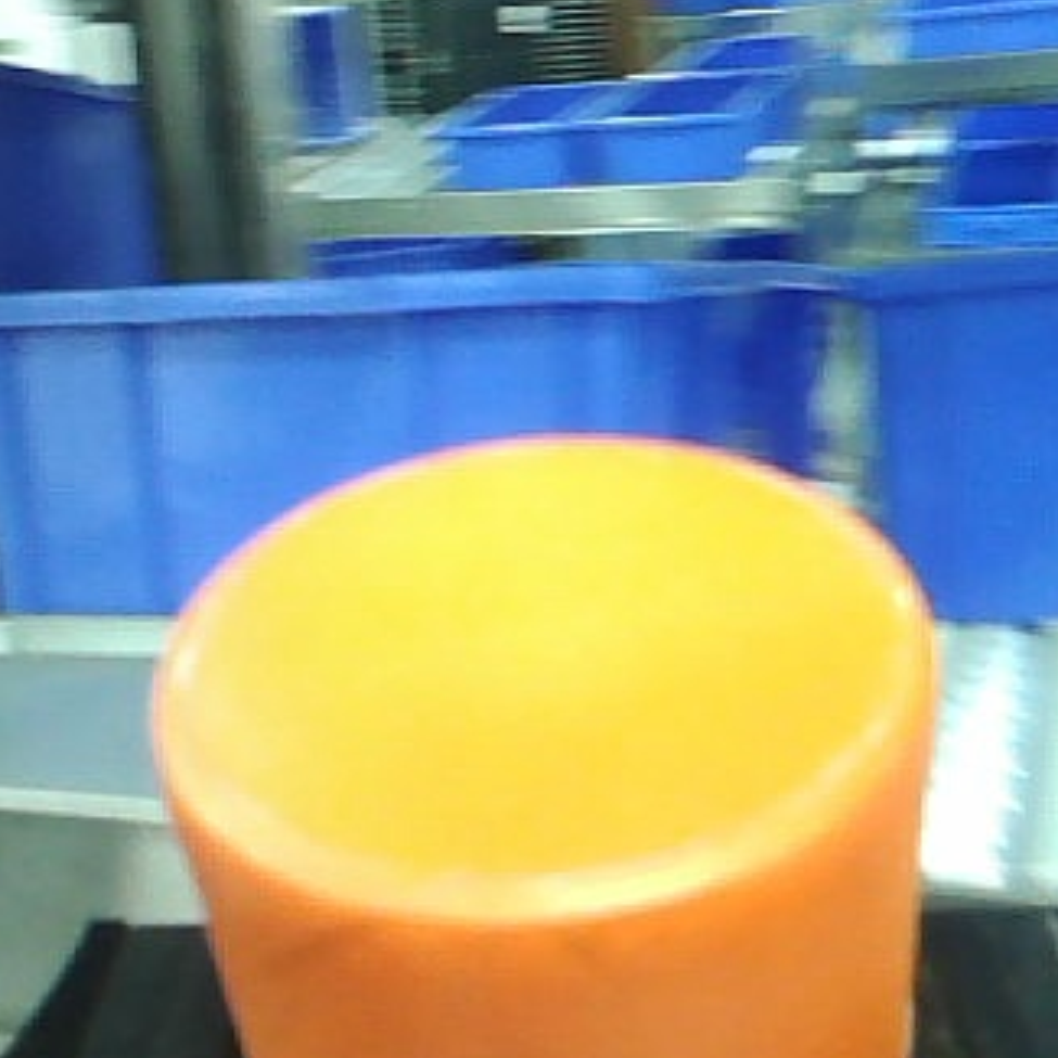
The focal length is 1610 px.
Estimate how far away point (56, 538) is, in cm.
76.4
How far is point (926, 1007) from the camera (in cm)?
10.0
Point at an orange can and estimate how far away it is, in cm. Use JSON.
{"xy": [555, 935], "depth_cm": 7.4}
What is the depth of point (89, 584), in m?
0.76
